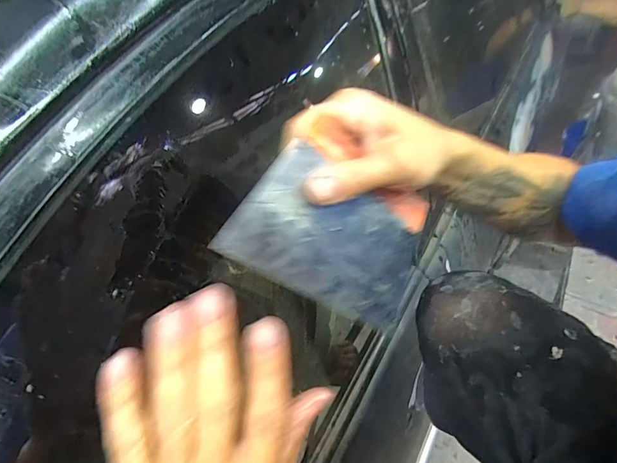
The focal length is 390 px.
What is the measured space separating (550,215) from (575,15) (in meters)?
1.485

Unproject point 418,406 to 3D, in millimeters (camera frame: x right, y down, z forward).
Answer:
(189, 300, 661)

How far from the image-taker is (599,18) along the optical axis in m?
1.552

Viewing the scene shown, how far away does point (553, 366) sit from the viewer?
35.6 cm

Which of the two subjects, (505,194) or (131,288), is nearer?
(131,288)

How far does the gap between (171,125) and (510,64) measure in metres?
1.547

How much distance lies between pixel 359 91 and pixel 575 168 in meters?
0.270

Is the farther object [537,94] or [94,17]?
[537,94]

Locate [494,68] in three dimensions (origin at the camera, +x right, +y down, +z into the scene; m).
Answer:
(0.727, -0.636, 1.494)

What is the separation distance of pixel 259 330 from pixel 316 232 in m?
0.082

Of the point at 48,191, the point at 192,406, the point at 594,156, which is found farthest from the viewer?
the point at 594,156

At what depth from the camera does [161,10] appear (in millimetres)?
296

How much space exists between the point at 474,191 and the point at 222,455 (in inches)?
10.67

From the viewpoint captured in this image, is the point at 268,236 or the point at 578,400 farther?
the point at 578,400

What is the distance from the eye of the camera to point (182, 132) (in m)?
0.317

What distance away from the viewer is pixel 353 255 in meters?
0.259

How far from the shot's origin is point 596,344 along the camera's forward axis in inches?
15.25

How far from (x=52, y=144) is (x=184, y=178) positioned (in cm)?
9.1

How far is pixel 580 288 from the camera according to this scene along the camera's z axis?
2.761 feet

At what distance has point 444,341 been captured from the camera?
0.377 meters

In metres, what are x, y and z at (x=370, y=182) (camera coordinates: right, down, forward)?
(0.038, -0.030, 0.236)

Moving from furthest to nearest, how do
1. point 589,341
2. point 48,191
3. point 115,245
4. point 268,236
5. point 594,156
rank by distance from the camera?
1. point 594,156
2. point 589,341
3. point 115,245
4. point 48,191
5. point 268,236

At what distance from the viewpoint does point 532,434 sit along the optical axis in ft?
1.185
